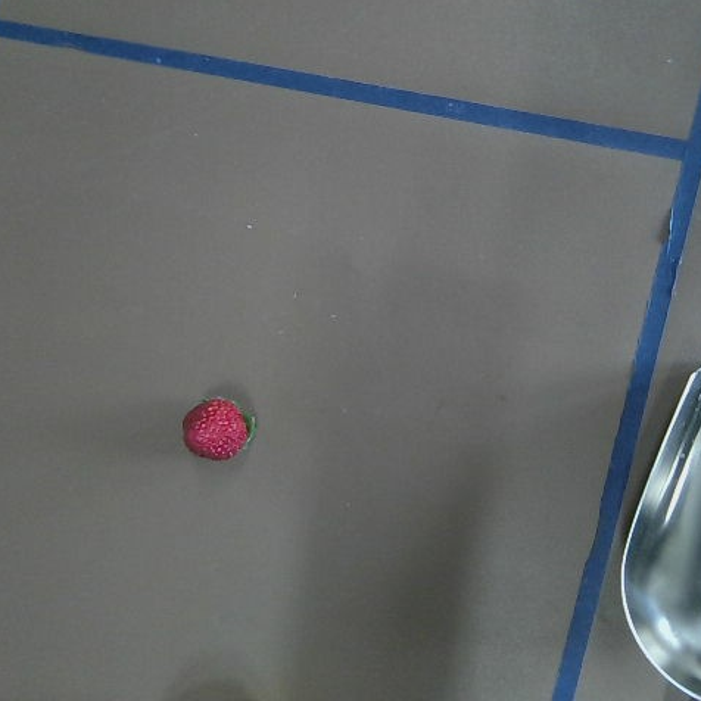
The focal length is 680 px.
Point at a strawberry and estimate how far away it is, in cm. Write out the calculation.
Location: (220, 429)
Endpoints: (193, 452), (238, 408)
Size in pixels = √((238 - 193)² + (452 - 408)²) = 63 px
True size ≈ 3.1 cm
Depth = focal length × true size / size in pixels = 680 × 3.1 / 63 = 33.5 cm
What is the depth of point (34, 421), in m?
0.381
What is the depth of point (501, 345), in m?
0.344
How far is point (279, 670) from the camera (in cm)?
35.6
